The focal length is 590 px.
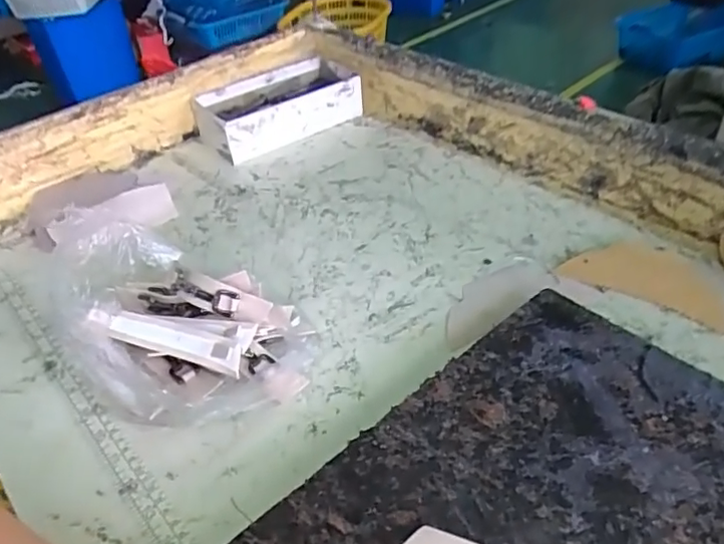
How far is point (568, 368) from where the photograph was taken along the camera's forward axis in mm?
389

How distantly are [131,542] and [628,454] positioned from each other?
29.5 centimetres

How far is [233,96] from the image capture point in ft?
2.407

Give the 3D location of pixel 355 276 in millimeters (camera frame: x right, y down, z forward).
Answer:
(-6, 4, 513)

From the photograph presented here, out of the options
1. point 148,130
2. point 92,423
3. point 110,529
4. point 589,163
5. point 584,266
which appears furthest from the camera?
point 148,130

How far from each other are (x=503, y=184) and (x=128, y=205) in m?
0.385

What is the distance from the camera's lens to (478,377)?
38.7 cm

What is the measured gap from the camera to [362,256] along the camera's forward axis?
0.532 metres

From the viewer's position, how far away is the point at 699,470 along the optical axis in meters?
0.327

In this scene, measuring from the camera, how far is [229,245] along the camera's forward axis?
566mm

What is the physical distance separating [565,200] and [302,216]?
10.24 inches

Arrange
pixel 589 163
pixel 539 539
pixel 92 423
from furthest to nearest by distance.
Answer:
1. pixel 589 163
2. pixel 92 423
3. pixel 539 539

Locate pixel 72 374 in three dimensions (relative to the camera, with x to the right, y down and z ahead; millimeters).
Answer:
(-219, 78, 444)

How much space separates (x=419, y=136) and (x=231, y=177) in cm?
22.7

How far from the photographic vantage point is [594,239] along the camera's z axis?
0.521 m

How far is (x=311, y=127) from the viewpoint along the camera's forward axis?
2.354 ft

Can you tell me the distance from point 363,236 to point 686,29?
2.450 m

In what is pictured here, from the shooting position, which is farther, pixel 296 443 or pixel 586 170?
pixel 586 170

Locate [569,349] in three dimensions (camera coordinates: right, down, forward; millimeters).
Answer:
(142, 53, 401)

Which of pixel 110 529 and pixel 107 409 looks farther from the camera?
pixel 107 409

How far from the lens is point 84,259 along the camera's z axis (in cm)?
46.6

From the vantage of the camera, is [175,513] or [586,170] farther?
[586,170]

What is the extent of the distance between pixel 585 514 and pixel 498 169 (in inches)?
15.71
